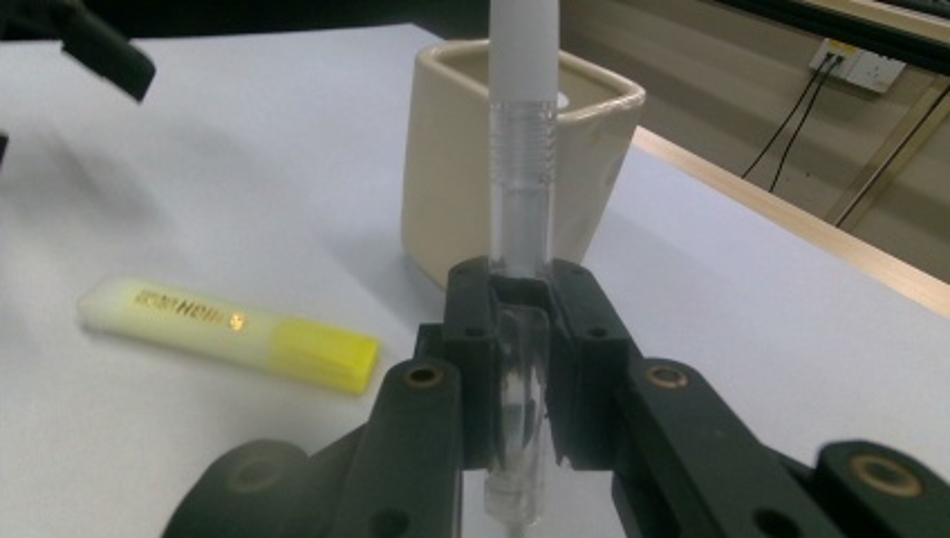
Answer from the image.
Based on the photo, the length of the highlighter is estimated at 11.9 centimeters.
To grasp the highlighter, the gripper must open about 2.2 centimeters.
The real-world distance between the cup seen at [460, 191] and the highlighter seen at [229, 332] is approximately 10.8 centimeters.
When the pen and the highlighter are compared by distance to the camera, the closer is the pen.
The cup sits 20.3 centimeters from the camera.
